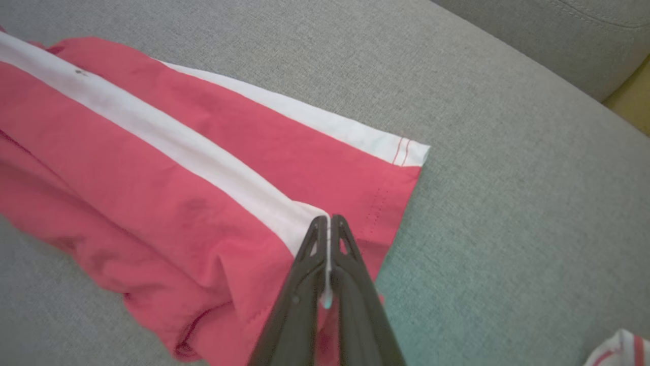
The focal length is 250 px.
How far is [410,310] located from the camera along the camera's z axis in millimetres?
141

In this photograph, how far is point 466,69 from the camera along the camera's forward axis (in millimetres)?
183

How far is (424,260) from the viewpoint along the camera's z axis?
146 mm

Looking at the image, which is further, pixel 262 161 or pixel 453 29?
pixel 453 29

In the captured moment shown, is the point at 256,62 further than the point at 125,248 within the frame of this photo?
Yes

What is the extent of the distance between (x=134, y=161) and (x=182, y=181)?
0.093ft

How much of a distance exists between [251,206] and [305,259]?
43 millimetres

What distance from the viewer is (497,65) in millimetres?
187

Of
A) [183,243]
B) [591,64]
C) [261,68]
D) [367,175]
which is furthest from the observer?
[591,64]

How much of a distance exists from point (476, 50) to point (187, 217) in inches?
9.16

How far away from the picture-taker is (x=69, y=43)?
0.531 ft

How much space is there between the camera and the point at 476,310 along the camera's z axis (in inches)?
5.51

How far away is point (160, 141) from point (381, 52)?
0.161 m

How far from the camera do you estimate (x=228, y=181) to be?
0.375ft

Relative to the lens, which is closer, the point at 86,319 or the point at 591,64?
the point at 86,319

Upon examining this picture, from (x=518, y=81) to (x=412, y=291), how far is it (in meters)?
0.176

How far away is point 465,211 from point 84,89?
22.8 centimetres

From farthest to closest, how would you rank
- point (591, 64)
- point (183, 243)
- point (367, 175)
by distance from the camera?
point (591, 64) > point (367, 175) > point (183, 243)

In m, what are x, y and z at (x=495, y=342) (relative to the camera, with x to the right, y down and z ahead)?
(0.095, 0.078, 0.136)

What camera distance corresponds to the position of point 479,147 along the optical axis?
164 millimetres

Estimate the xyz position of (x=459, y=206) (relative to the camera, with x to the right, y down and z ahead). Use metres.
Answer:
(0.083, 0.002, 0.153)

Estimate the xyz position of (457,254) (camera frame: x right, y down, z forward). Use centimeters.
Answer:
(7.8, 3.0, 14.7)

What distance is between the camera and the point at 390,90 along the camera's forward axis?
17.5 centimetres
